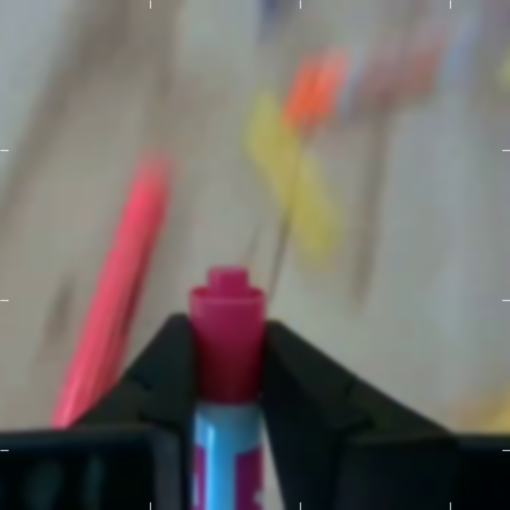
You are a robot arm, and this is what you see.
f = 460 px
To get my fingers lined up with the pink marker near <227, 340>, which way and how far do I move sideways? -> 0.3 cm left
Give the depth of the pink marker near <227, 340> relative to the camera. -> About 9.2 cm
